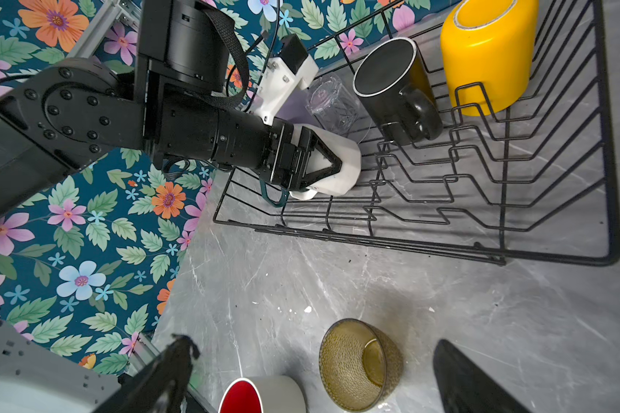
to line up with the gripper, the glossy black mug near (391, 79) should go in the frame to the left.
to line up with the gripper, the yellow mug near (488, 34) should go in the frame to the left.
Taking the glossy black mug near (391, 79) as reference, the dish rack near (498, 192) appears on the right side in the photo.
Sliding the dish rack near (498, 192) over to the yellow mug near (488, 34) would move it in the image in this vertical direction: up.
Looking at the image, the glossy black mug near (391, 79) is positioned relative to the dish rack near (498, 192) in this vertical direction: up.
